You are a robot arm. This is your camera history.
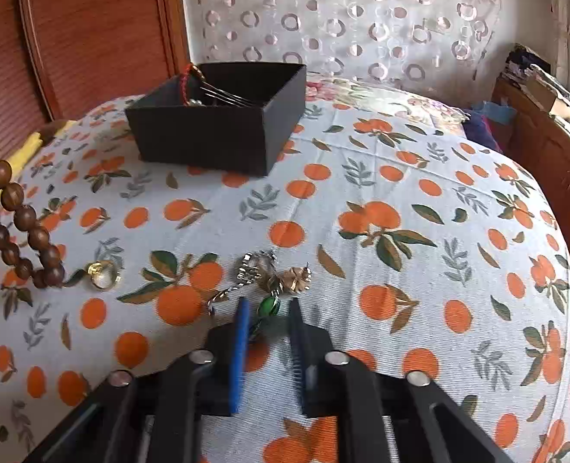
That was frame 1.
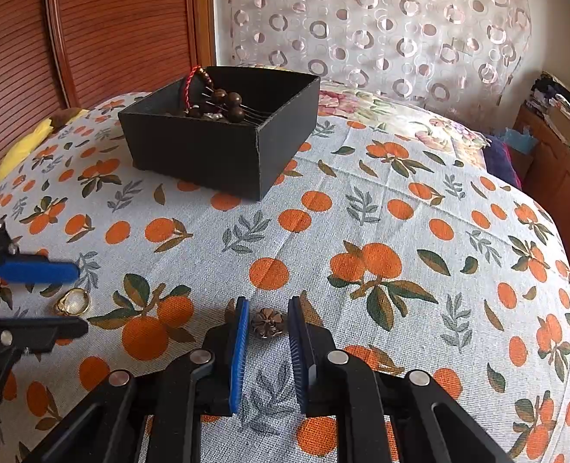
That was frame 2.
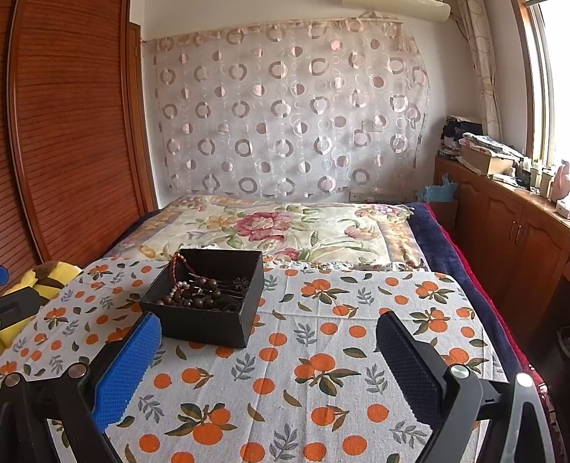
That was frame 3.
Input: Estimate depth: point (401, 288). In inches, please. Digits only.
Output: 14.2
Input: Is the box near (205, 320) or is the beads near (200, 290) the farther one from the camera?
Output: beads
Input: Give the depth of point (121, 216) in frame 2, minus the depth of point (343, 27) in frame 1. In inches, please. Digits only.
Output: -50.9
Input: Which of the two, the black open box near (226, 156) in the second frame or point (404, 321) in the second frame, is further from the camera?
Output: black open box near (226, 156) in the second frame
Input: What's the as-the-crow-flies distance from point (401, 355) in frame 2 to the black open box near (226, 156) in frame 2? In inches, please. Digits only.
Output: 5.9
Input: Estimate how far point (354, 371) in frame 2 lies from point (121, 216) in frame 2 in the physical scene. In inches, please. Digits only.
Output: 7.0
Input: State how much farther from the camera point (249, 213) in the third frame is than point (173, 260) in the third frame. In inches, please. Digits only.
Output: 40.6
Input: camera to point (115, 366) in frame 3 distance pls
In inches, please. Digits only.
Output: 2.5
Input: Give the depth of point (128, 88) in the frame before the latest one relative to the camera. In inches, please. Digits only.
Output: 32.0
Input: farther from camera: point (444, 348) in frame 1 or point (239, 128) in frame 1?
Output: point (239, 128) in frame 1
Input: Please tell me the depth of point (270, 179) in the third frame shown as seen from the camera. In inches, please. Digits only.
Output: 85.8
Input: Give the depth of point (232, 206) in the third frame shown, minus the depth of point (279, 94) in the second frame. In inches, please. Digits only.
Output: 48.7
